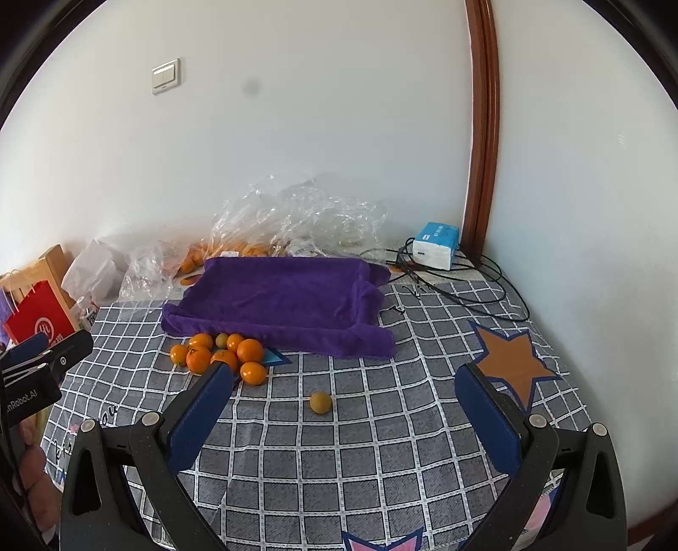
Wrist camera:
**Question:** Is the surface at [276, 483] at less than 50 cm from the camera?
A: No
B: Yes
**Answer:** B

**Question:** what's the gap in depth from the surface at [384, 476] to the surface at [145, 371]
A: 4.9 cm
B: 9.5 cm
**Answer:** B

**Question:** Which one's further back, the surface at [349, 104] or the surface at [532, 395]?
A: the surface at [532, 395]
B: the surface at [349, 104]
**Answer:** B

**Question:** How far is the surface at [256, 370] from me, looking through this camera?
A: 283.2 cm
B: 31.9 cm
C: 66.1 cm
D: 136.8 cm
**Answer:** B

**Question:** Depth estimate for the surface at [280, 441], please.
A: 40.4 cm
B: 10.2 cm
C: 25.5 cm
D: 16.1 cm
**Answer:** C

